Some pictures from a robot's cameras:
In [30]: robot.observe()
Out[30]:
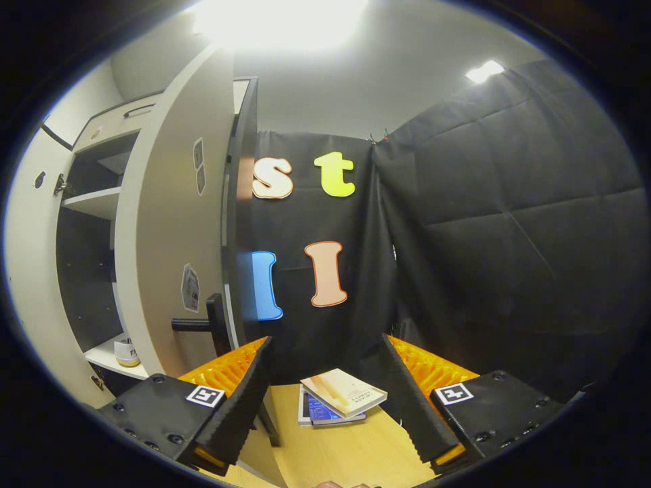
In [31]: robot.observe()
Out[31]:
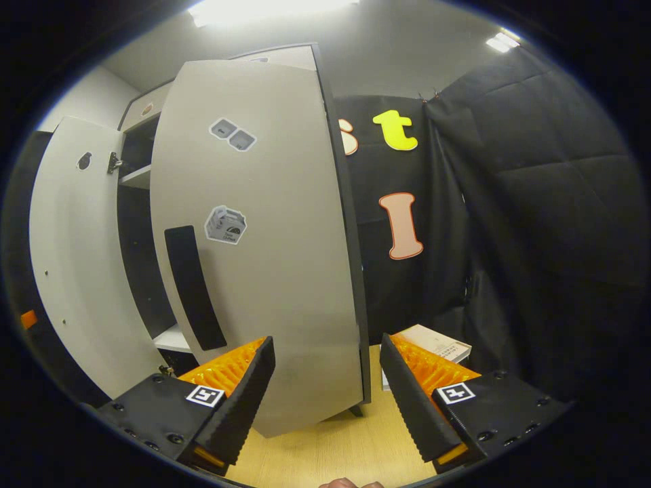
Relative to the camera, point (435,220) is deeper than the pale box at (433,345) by 30 centimeters.
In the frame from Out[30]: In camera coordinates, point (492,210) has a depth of 47 centimeters.
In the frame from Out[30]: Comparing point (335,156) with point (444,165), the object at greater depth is point (335,156).
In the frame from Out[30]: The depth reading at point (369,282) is 90 centimeters.
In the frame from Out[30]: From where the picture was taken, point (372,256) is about 93 centimeters away.
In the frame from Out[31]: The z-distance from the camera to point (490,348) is 60 centimeters.
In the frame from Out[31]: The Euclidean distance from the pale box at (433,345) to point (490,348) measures 39 centimeters.
